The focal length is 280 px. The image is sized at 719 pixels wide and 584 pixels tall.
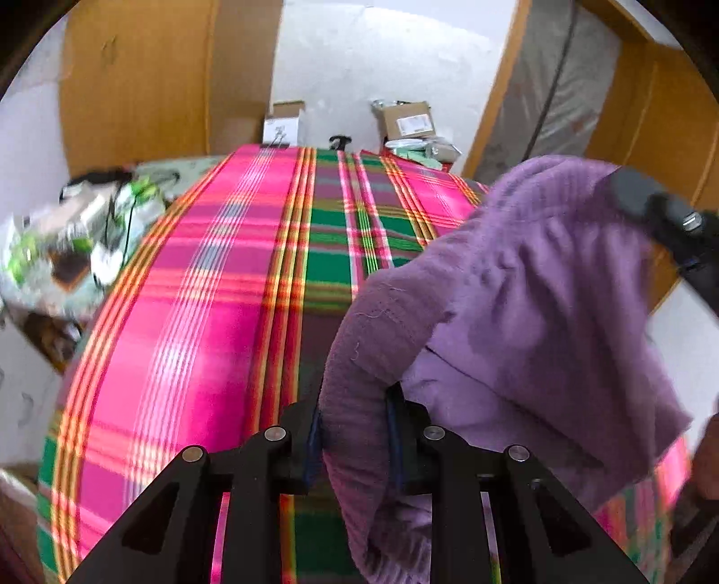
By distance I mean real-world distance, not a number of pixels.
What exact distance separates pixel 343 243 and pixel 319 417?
0.206 metres

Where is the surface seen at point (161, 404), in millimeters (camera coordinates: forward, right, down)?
(134, -124, 61)

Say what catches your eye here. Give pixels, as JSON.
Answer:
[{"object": "purple garment", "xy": [530, 315]}]

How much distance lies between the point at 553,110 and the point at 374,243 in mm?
1736

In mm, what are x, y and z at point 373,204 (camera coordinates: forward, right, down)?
(340, 20, -133)

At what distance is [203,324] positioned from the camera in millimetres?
179

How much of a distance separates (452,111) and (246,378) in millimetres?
1322

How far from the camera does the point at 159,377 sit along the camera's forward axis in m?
0.145

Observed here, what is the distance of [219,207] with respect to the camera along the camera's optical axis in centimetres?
27.8

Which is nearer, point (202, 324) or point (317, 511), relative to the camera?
point (317, 511)

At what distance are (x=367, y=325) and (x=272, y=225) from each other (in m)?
0.218

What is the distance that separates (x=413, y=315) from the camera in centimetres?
9.2

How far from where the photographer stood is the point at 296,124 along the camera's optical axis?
964 mm

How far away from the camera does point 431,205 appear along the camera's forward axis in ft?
1.233

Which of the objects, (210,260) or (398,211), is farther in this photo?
(398,211)

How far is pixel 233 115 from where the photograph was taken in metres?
0.725

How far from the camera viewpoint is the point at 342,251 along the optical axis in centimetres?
26.0
